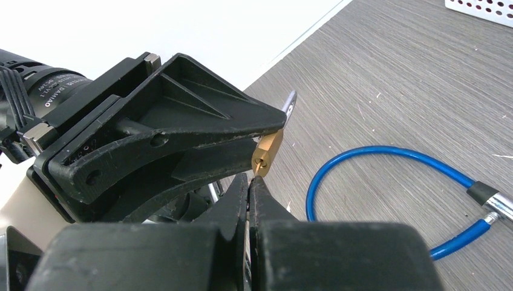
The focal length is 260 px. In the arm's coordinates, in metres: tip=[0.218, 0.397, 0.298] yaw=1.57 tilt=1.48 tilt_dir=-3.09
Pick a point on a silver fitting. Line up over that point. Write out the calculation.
Silver fitting: at (499, 203)
Where the gripper would land: (355, 262)
Error right in the picture ≈ 0.167 m
Error up in the picture ≈ 0.039 m
Picture right, in the arm's axes = (cos(yaw), sin(yaw)) = (cos(1.57), sin(1.57)) = (0.001, 1.000)
Picture up, in the arm's axes = (-sin(yaw), cos(yaw)) = (-1.000, 0.001)
Move = error right × picture right + error up × picture up = 0.167 × (0.001, 1.000) + 0.039 × (-1.000, 0.001) = (-0.039, 0.167) m
Target = tip + move = (0.218, 0.397) + (-0.039, 0.167) = (0.179, 0.564) m
Length of the move = √((-0.039)² + 0.167²) = 0.171 m
Lined up to begin with (within 0.02 m)? 0.171 ≥ 0.02, so no
